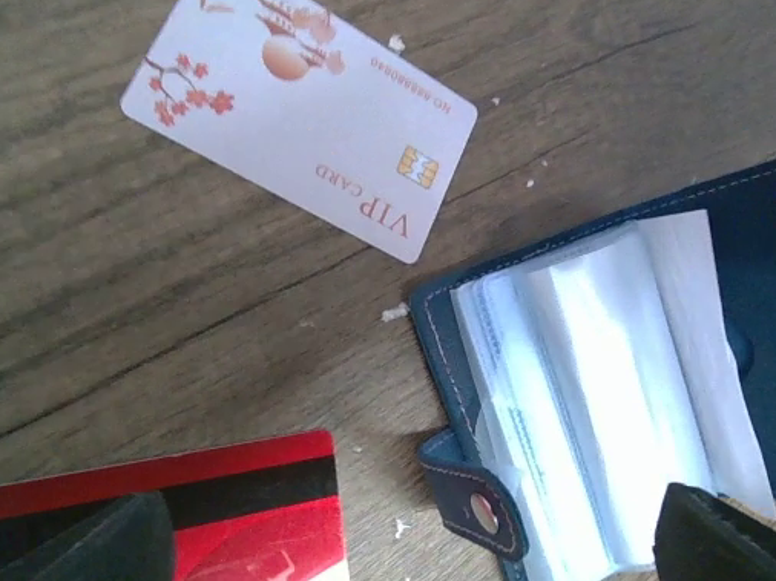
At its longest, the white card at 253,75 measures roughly 85 mm.
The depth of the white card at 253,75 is 158 mm.
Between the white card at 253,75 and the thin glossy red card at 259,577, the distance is 129 mm.
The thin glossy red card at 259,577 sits 151 mm from the camera.
